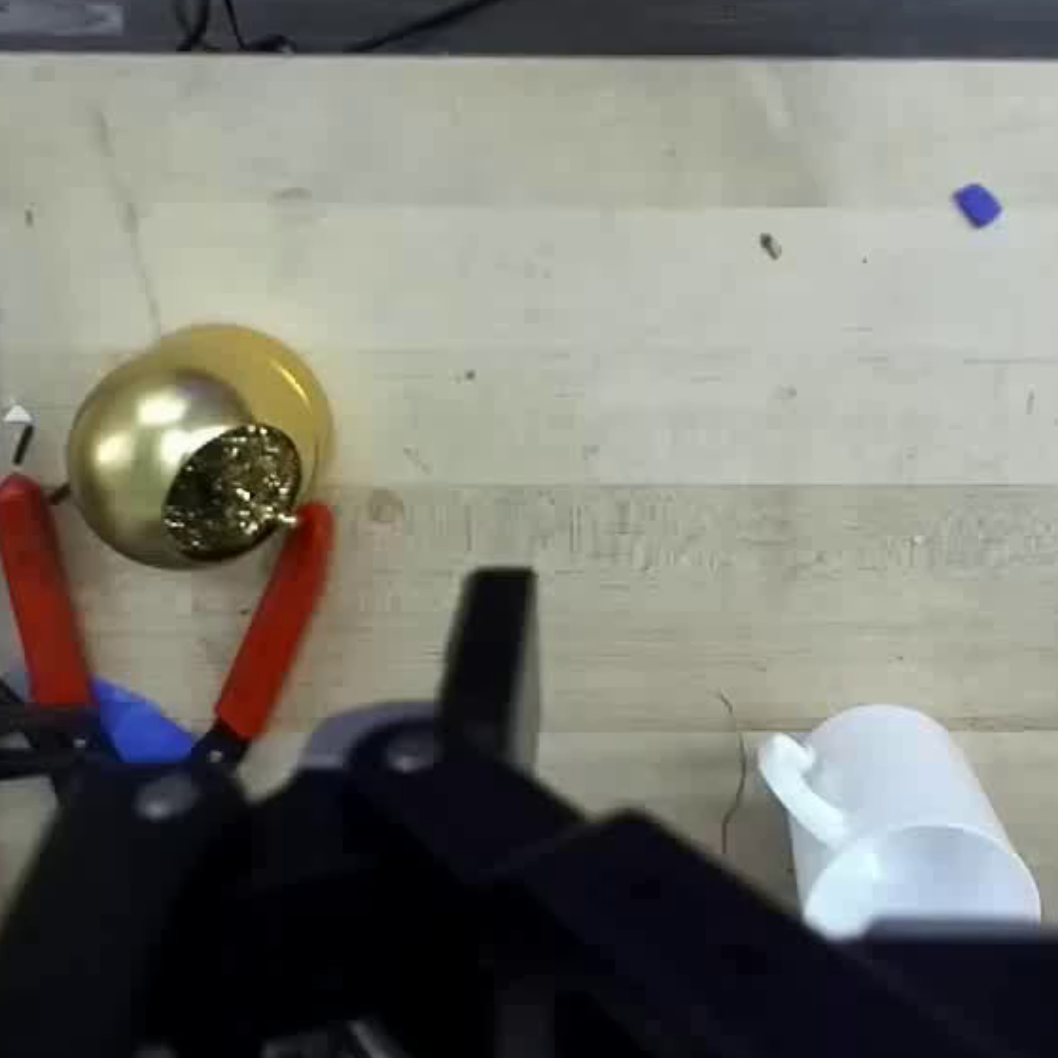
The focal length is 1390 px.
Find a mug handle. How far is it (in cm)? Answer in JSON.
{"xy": [784, 756], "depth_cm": 43.3}
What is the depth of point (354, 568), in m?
0.472
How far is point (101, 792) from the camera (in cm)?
10.6
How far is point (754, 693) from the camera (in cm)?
49.0
